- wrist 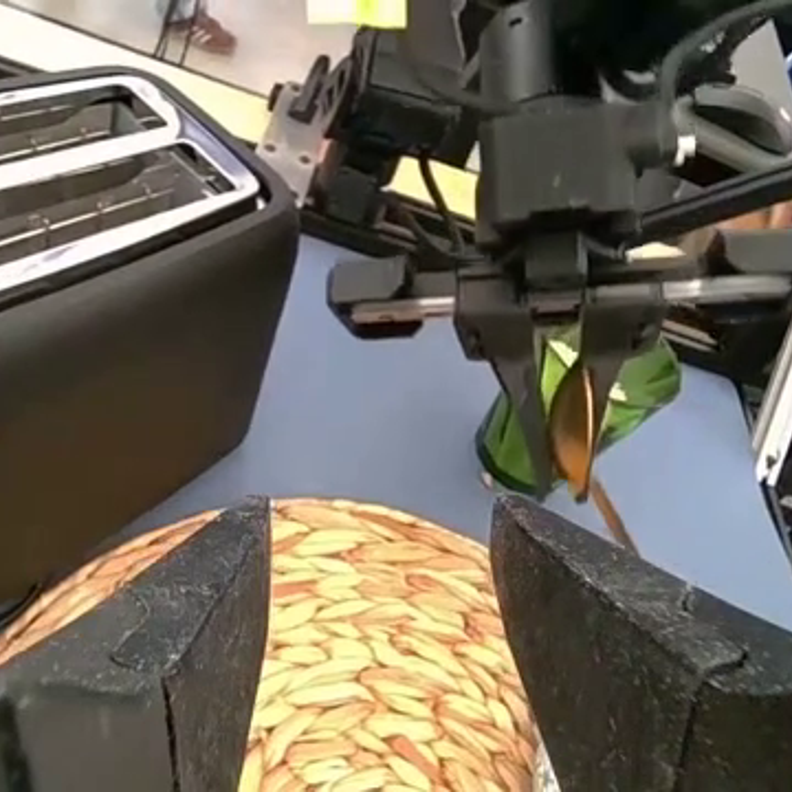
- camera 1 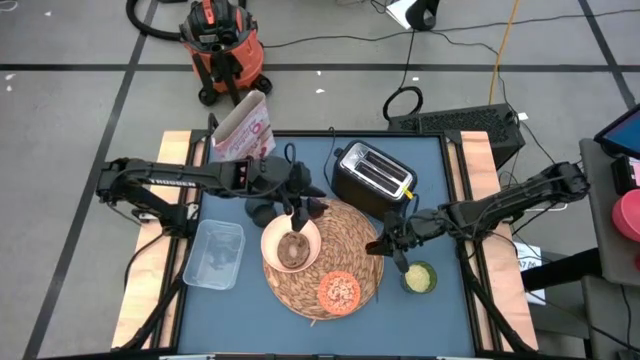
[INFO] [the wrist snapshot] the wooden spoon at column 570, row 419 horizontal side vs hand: right
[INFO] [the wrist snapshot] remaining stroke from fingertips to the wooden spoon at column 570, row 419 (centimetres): 15.9
